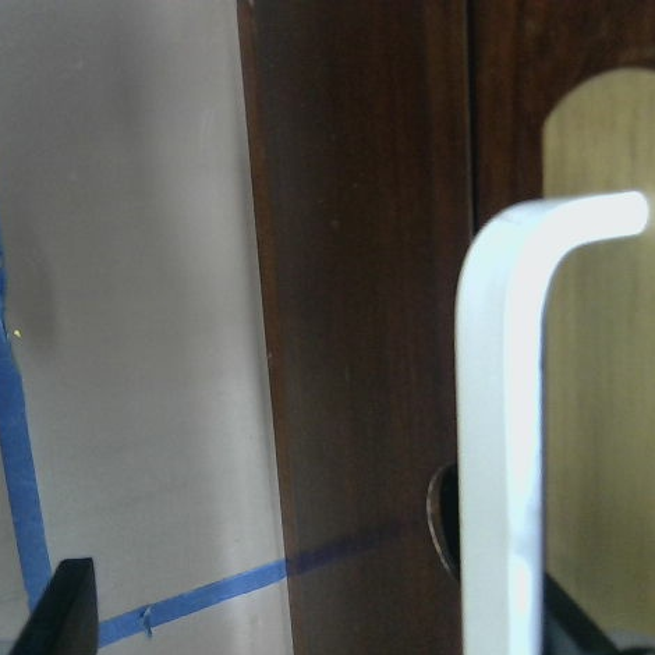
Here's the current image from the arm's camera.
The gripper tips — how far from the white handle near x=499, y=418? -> 72 mm
